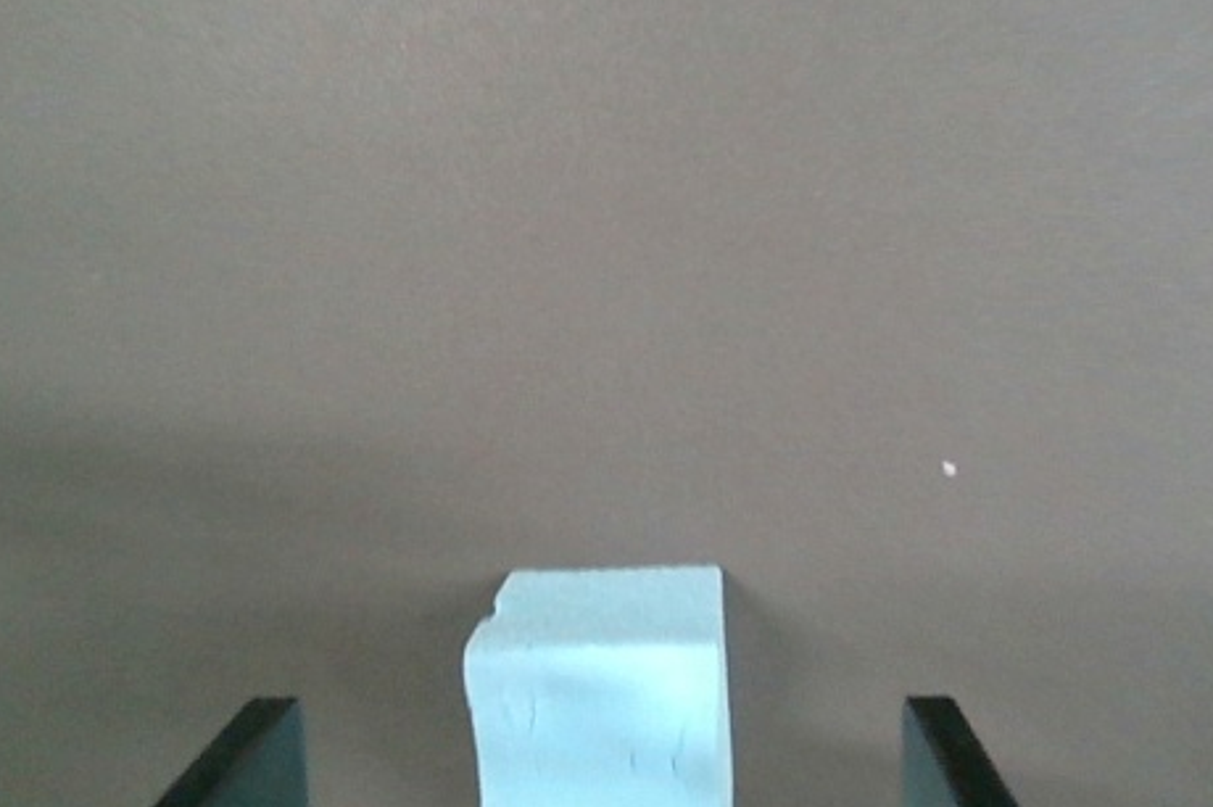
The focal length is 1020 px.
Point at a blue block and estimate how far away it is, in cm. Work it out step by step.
Position in the image: (605, 739)
Edges: (475, 744), (730, 737)
Apparent size = sqrt((730 - 475)^2 + (744 - 737)^2) = 255 px
Real size ≈ 5.8 cm
Distance from the camera = focal length * real size / apparent size = 1020 * 5.8 / 255 = 23.2 cm
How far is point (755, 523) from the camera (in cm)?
28.6
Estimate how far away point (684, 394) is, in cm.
28.3
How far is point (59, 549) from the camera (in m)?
0.30
